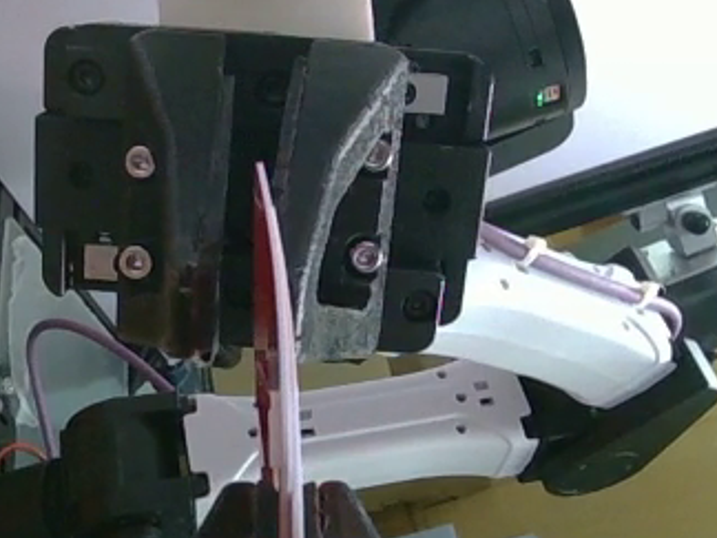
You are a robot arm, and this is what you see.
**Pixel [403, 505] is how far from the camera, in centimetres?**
370.9cm

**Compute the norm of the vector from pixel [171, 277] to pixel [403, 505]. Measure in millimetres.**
3729mm

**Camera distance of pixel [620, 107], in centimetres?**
79.8cm

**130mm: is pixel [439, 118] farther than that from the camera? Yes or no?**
yes

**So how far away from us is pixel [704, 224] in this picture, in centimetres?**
88.6cm

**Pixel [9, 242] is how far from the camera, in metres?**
0.681m

